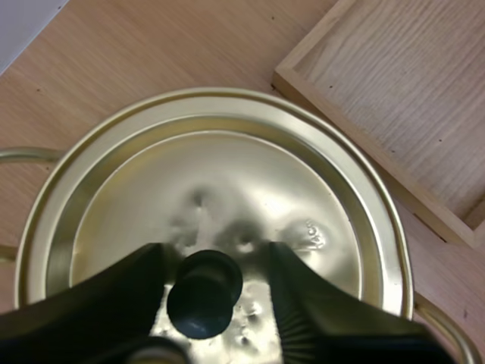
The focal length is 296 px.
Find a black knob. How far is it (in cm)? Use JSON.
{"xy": [204, 294], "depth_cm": 10.4}
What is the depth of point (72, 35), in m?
0.207
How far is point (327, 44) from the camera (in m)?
0.192
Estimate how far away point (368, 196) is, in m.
0.128
